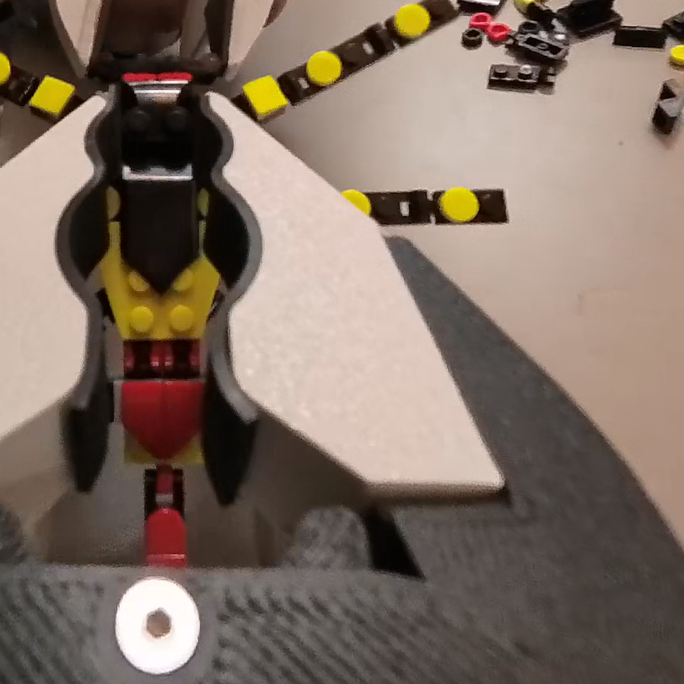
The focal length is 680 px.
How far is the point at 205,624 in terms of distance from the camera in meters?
0.06

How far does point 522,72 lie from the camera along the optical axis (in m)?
0.26

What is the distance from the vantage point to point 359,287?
0.293 feet

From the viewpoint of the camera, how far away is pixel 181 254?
0.14m

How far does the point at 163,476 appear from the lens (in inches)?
5.69

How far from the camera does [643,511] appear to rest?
0.08 m

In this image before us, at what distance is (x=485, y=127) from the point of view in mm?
253

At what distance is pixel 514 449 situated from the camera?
7.8cm

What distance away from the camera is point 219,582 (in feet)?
0.19
